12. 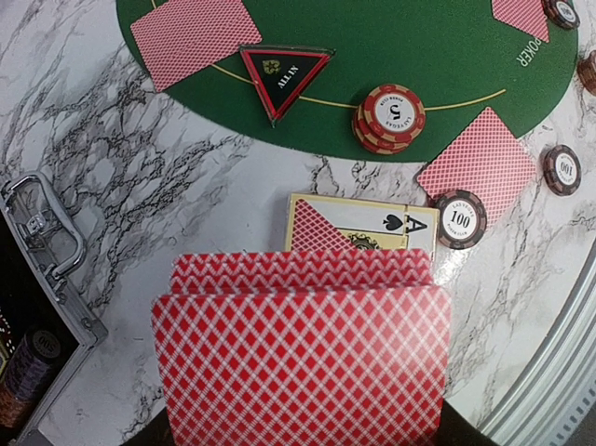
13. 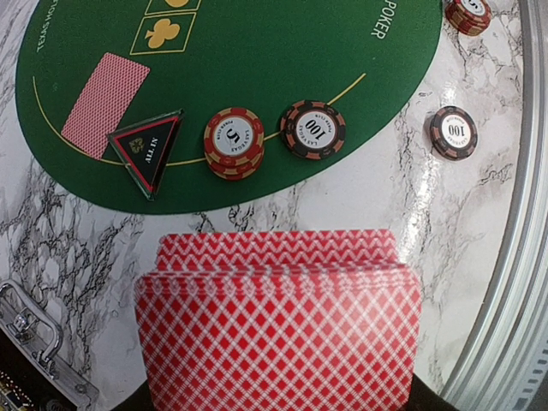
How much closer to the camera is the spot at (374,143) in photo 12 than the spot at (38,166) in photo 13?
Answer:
2.9 cm
